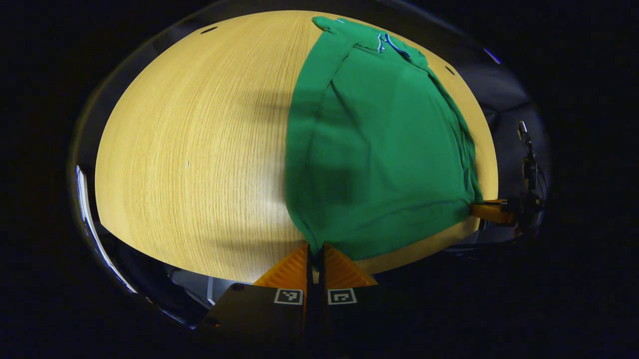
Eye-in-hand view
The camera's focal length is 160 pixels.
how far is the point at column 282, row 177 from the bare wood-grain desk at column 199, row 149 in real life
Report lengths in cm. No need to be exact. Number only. 10
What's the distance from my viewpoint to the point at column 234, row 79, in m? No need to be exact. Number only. 0.14
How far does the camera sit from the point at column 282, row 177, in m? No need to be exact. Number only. 0.15
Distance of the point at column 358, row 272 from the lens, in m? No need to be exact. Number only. 0.09
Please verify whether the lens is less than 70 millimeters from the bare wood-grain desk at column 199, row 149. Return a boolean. false
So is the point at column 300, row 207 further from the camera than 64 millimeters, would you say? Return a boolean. true
